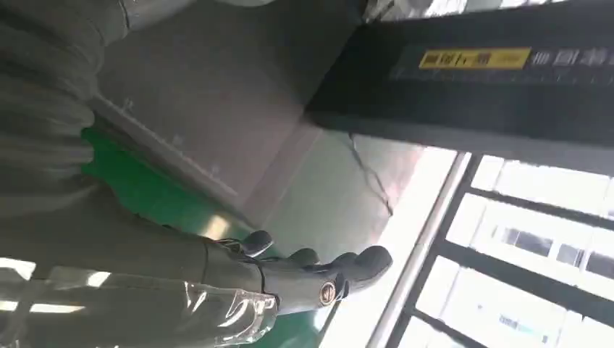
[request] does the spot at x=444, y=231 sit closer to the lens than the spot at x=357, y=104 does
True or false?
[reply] False.
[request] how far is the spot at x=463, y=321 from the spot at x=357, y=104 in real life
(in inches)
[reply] They're about 94.6 inches apart.
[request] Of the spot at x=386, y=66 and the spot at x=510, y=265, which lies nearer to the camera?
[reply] Closer: the spot at x=386, y=66
